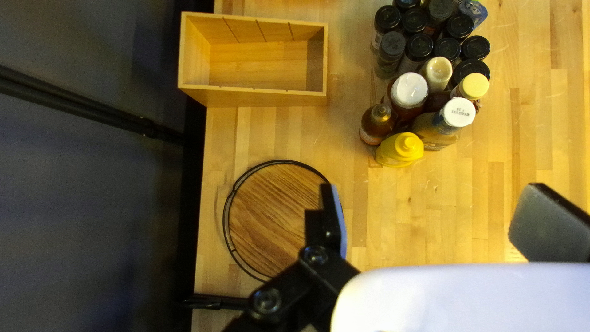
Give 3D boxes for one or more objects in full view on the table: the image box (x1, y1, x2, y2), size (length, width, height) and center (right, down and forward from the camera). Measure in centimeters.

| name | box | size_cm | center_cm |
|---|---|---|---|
| bottle with cream cap | [410, 97, 476, 151] | [6.2, 5.0, 21.1] | [22.7, -5.9, 54.5] |
| bottle with yellow cap | [376, 132, 424, 167] | [6.4, 4.8, 14.1] | [18.4, -2.2, 58.3] |

